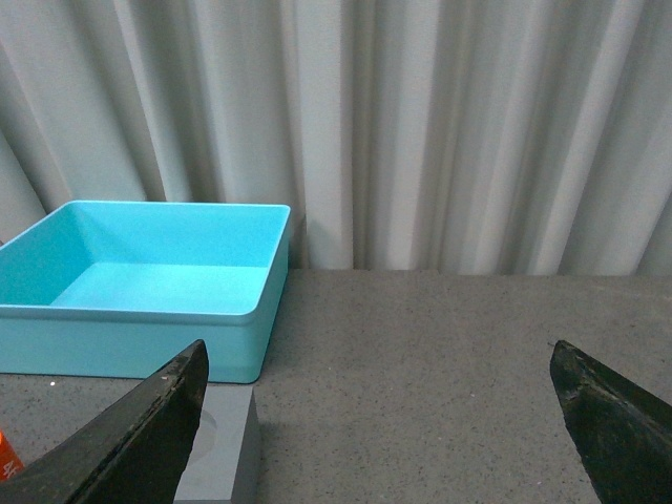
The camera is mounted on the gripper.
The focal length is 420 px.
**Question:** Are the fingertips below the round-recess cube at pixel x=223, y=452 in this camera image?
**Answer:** no

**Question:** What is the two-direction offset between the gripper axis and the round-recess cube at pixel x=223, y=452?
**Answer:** left by 8.6 centimeters / down by 18.9 centimeters

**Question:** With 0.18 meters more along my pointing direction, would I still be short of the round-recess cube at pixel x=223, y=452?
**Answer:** no

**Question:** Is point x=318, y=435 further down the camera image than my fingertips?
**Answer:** yes

